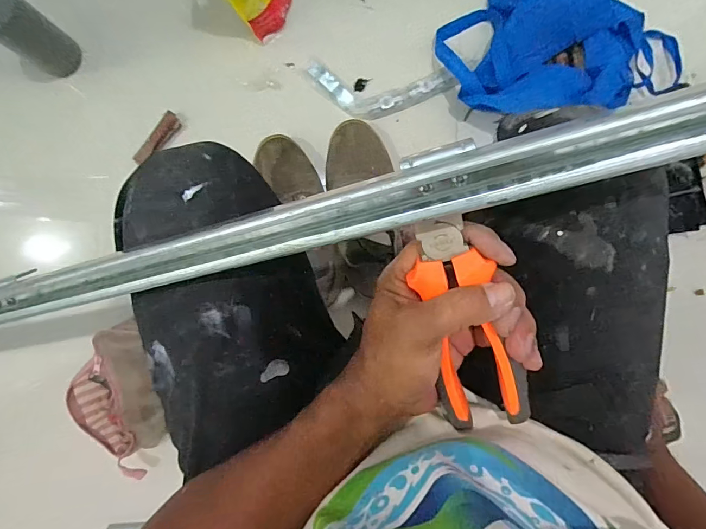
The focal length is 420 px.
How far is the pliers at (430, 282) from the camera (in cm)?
28.2
